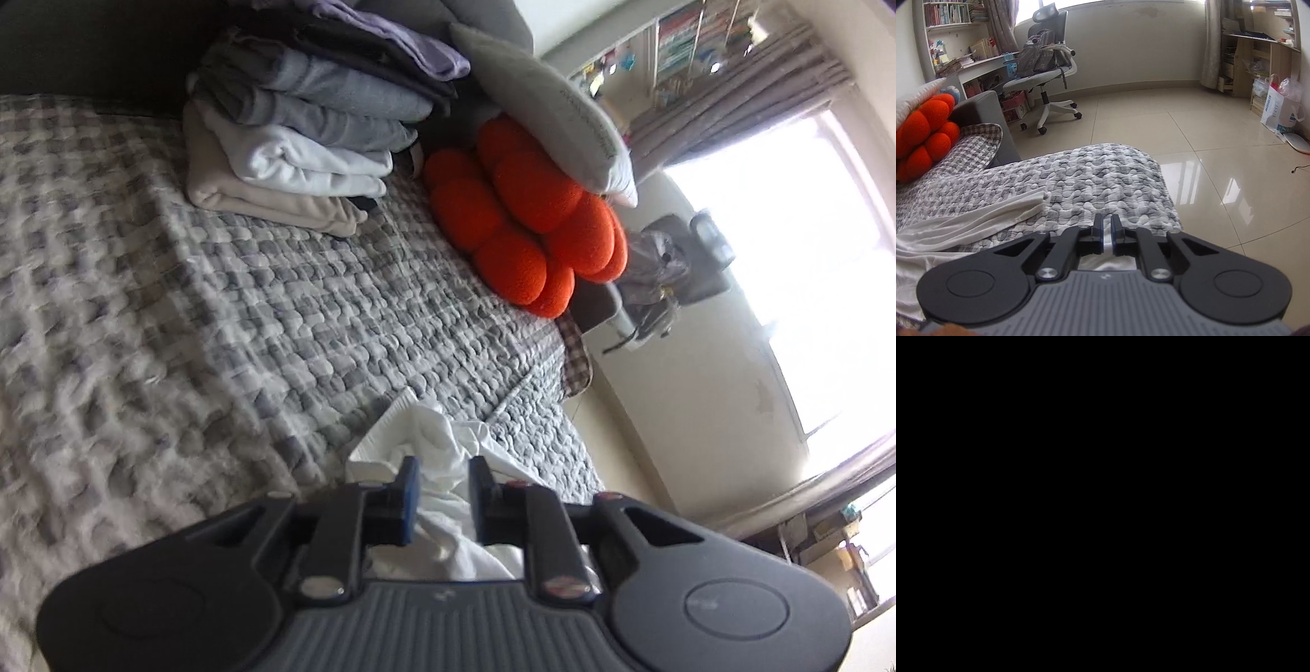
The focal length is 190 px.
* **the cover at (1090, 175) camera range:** 0.30 m.
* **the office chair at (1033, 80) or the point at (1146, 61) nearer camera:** The office chair at (1033, 80).
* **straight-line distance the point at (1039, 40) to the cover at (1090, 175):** 1.46 m.
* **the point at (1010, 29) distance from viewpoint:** 1.43 m.
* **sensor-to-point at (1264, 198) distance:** 0.62 m.
